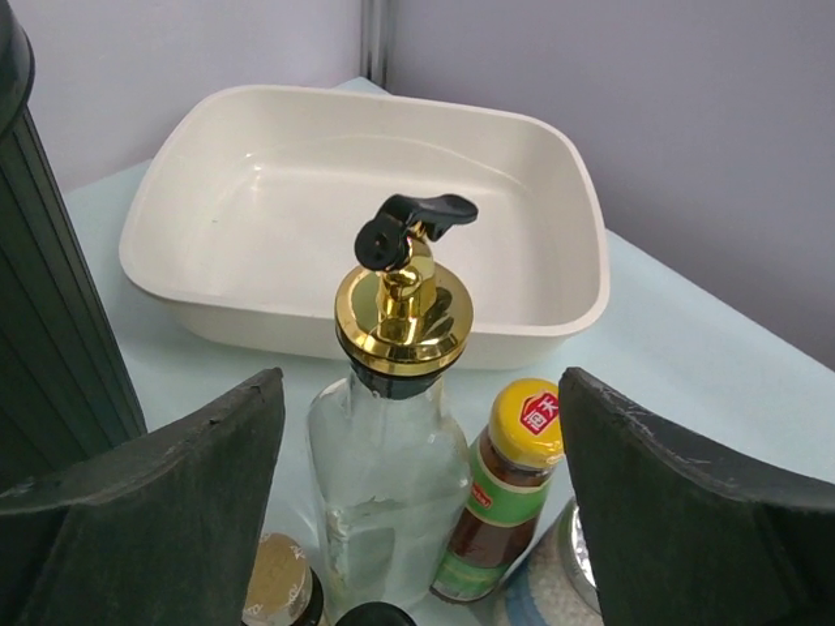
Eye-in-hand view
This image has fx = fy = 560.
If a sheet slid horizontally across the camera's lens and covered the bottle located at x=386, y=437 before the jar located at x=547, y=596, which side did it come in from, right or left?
left

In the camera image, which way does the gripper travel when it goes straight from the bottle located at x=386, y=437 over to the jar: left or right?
right

